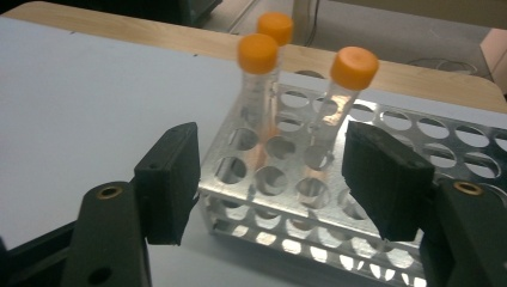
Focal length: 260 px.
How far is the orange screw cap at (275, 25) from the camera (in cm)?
14.9
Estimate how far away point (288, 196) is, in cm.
13.7
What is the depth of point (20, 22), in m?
0.398
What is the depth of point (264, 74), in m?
0.137
